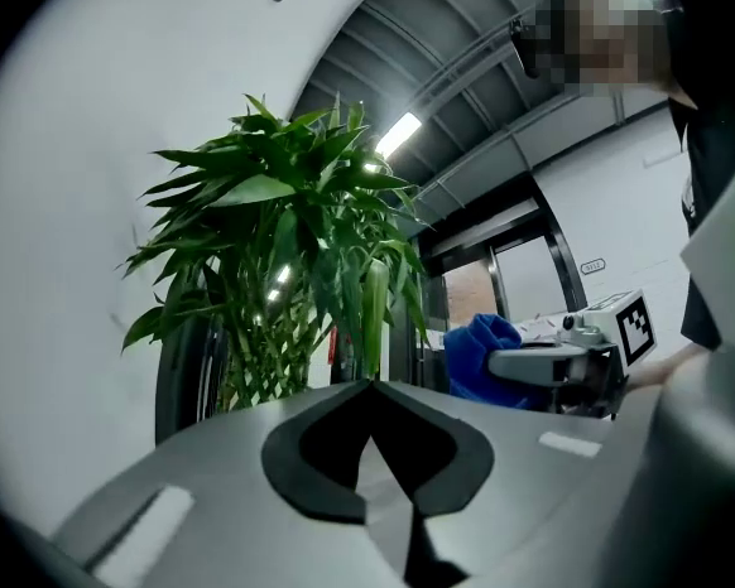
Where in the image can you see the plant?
(288,249)

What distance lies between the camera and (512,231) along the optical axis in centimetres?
200.2

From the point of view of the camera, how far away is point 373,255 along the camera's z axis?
356 mm

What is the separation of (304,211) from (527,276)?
2528 mm

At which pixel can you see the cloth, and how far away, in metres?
[480,358], 0.164 metres

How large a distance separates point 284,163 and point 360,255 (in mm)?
198

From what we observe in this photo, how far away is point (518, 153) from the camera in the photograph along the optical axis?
1399mm

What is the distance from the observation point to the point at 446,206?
224.3cm

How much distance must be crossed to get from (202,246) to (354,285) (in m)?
0.213

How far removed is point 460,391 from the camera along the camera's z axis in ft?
0.566

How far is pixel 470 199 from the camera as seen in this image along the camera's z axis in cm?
209.7

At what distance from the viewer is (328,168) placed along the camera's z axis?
13.77 inches

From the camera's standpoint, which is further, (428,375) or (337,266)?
(428,375)

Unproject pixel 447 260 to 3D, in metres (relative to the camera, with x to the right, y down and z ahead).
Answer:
(1.258, -0.523, 2.833)

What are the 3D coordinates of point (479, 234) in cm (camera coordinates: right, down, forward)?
(152.0, -81.2, 230.7)

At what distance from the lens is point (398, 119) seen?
136.6cm

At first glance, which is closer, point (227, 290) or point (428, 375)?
point (227, 290)

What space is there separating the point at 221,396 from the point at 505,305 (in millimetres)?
2568

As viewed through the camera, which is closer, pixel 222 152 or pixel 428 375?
pixel 222 152
